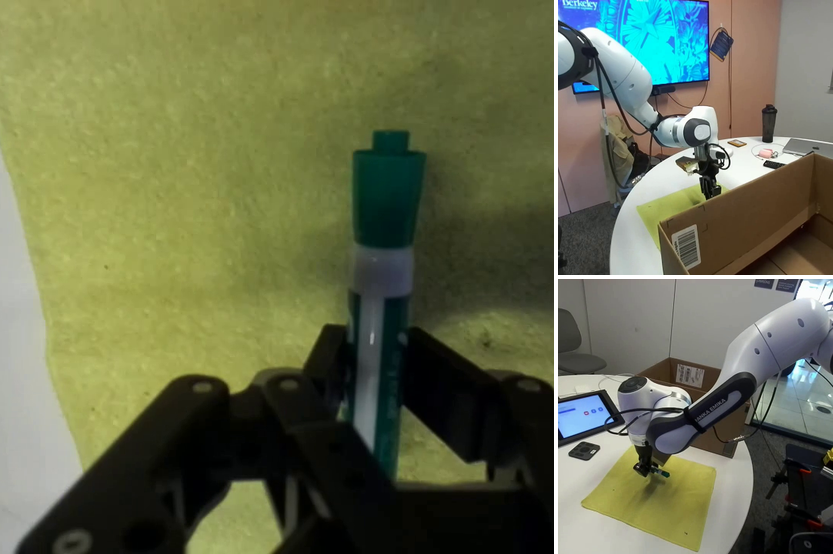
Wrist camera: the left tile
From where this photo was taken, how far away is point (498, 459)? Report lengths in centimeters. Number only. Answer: 9.5
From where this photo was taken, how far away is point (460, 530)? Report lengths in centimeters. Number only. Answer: 8.7
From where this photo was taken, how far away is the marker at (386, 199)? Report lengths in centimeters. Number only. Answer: 14.4
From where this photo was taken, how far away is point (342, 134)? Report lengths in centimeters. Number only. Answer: 17.8
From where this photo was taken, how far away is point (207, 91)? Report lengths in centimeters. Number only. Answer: 18.3
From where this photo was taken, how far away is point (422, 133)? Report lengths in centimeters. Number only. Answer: 17.2
